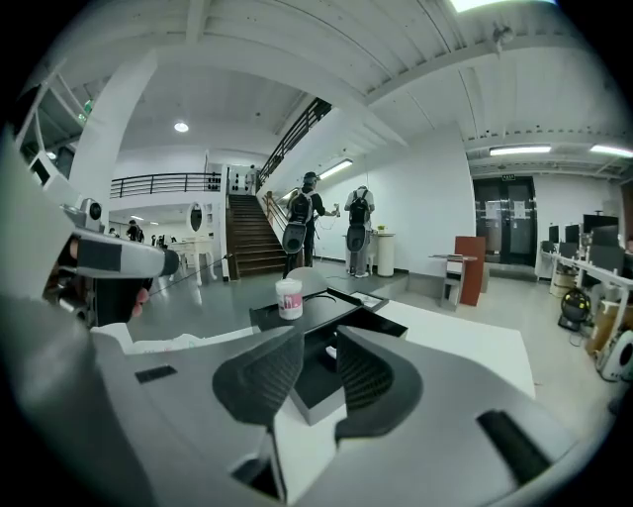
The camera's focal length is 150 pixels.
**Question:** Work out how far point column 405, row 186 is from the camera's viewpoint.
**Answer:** That's 97.0 inches.

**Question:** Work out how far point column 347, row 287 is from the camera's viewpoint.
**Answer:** That's 82.9 inches.

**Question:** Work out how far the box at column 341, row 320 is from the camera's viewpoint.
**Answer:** That's 12.3 inches.

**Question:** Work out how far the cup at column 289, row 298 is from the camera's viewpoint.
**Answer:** That's 11.7 inches.

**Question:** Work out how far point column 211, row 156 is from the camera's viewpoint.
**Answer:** That's 210.1 inches.

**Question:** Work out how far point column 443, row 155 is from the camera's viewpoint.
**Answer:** That's 70.1 inches.

